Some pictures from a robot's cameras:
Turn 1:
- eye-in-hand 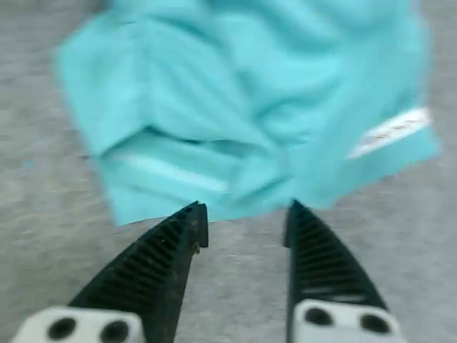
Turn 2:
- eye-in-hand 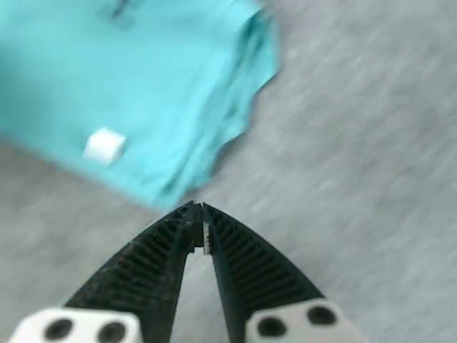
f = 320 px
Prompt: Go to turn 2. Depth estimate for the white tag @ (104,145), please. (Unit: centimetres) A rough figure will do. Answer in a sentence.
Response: The distance from the camera to the white tag @ (104,145) is 22 cm.

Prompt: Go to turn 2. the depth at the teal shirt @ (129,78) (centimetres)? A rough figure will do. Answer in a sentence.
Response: Measured from the camera, the teal shirt @ (129,78) is 21 cm away.

